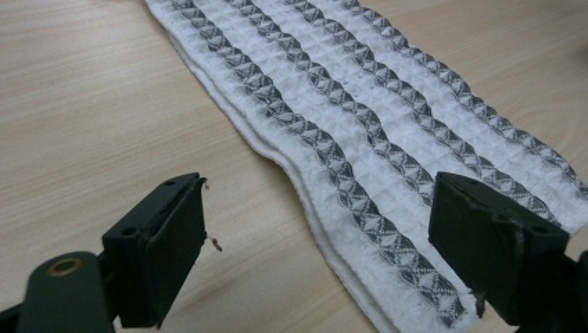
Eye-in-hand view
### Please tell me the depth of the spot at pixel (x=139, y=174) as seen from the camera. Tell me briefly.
The camera is 5.2 inches from the spot at pixel (x=139, y=174).

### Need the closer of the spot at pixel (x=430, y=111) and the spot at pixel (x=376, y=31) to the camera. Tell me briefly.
Going with the spot at pixel (x=430, y=111).

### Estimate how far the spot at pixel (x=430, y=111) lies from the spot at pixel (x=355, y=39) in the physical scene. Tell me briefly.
Best guess: 2.7 inches.

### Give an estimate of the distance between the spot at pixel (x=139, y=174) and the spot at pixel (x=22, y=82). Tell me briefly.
About 3.2 inches, straight-line.

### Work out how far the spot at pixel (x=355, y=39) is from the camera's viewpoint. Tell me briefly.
7.7 inches.

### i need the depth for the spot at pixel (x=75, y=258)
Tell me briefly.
Approximately 2.4 inches.

